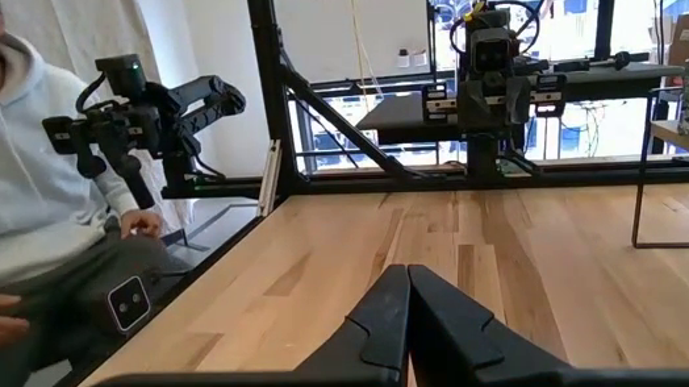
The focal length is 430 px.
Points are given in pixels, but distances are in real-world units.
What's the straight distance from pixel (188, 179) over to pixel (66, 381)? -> My estimate is 56.5cm.
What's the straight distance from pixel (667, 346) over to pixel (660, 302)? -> My estimate is 6.5cm.
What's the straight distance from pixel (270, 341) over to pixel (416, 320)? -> My estimate is 33.2cm.
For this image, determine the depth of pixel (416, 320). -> Close to 8.6cm.
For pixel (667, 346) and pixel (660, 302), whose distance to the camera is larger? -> Pixel (660, 302), by depth.
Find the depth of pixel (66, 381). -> About 37.1cm from the camera.
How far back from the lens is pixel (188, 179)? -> 89.8cm from the camera.
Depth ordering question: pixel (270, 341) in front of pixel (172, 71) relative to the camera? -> yes
